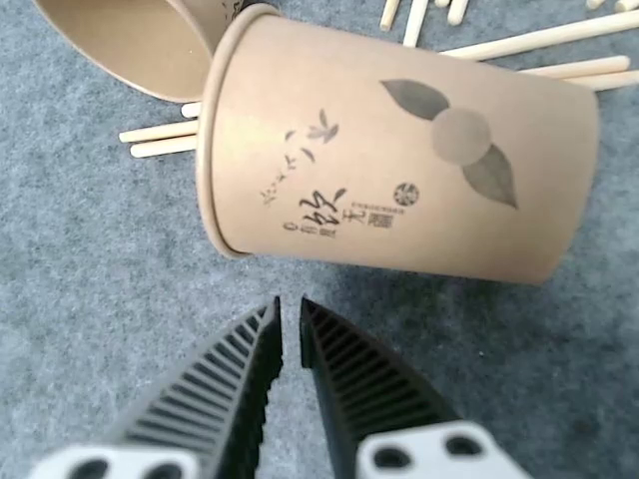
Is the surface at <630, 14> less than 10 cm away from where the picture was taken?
no
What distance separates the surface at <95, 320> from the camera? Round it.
17 cm
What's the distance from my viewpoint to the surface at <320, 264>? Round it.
15 cm
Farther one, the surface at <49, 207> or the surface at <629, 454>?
the surface at <49, 207>
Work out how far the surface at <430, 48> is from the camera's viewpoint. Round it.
16 cm
